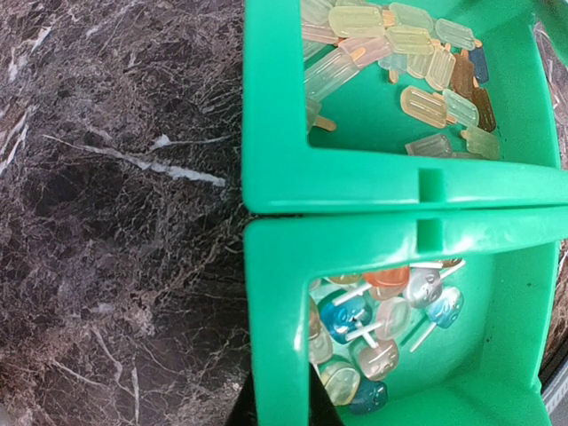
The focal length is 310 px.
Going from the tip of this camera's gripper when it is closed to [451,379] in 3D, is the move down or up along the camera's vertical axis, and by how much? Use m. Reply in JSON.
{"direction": "down", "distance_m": 0.047}

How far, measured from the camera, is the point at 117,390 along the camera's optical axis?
0.149 meters

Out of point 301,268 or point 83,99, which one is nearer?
point 301,268

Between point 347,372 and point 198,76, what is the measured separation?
0.173m

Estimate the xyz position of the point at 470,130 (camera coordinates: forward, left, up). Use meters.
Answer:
(0.140, -0.107, 0.046)

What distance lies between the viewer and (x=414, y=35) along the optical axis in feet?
0.429

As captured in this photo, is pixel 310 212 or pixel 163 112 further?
pixel 163 112

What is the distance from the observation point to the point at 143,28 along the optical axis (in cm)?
14.9

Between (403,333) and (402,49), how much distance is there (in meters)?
0.144

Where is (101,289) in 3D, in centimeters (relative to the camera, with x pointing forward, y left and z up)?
(14.8, 9.8, -4.2)

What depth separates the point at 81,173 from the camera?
0.146 meters

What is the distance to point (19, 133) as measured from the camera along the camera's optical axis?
0.137m

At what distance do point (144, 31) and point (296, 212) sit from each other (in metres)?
0.170

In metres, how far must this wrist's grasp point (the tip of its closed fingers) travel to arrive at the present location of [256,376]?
0.048

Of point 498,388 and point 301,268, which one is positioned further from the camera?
point 498,388

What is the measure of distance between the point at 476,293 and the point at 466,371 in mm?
54

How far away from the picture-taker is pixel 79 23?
0.141 meters

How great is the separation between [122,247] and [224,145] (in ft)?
0.258

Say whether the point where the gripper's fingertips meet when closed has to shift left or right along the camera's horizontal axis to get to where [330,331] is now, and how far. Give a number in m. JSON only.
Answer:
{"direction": "right", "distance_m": 0.021}

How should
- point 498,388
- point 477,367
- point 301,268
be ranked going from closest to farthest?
1. point 301,268
2. point 498,388
3. point 477,367

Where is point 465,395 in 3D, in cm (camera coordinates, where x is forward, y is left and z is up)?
(13.3, -11.1, -10.6)

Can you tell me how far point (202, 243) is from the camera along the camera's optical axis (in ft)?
0.519

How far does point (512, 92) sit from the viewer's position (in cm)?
12.9

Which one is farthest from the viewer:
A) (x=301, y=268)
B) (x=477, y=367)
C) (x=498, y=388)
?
(x=477, y=367)

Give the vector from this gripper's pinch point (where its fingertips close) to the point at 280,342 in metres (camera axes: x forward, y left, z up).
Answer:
(-0.042, 0.002, 0.031)

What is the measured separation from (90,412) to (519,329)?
0.893 ft

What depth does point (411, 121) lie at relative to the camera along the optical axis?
134mm
